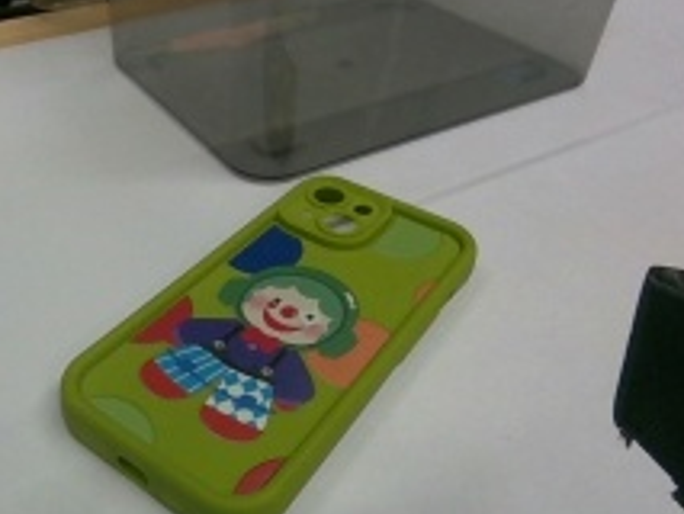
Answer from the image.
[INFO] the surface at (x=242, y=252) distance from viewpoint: 25.0 centimetres
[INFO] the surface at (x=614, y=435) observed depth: 22.3 centimetres
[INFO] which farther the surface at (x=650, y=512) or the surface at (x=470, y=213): The surface at (x=470, y=213)
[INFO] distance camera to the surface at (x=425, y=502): 19.6 centimetres
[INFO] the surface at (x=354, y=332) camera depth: 22.6 centimetres
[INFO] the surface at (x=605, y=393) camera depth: 23.6 centimetres
